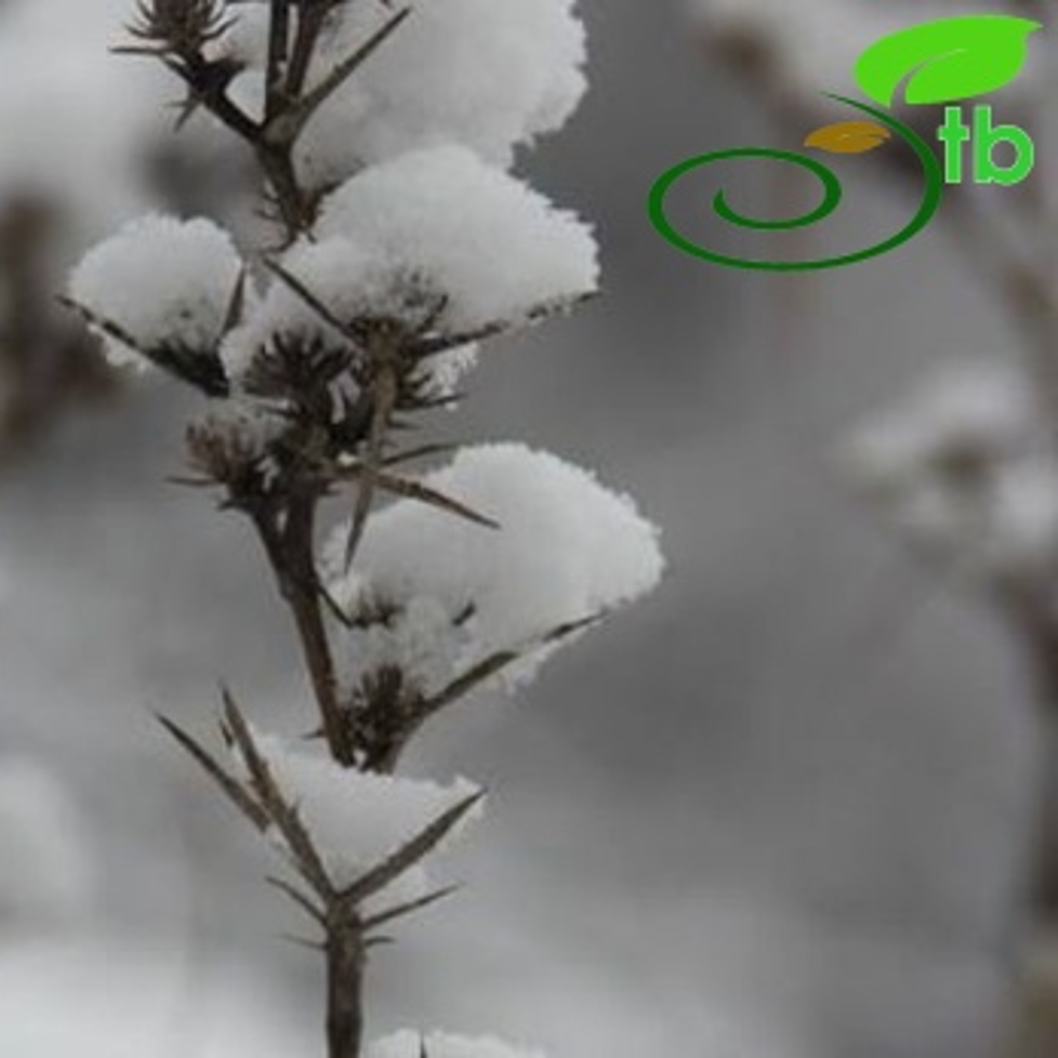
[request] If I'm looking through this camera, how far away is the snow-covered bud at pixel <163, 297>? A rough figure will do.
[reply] I'd say 0.44 m.
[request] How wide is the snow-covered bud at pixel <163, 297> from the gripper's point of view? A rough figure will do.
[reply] About 0.02 m across.
